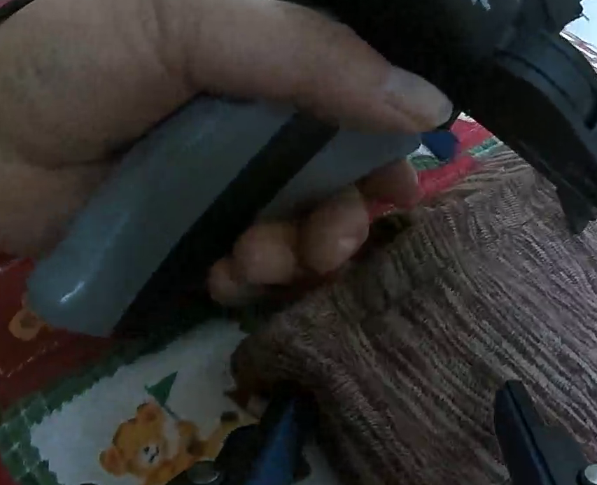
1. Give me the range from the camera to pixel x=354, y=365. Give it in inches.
4.6
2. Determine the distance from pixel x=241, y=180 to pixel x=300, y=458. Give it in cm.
7.0
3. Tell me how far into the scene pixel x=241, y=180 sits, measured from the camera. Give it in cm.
9.9
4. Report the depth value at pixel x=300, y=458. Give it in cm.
10.0
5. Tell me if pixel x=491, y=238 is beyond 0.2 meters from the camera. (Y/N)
N
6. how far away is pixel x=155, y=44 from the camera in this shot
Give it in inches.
2.9
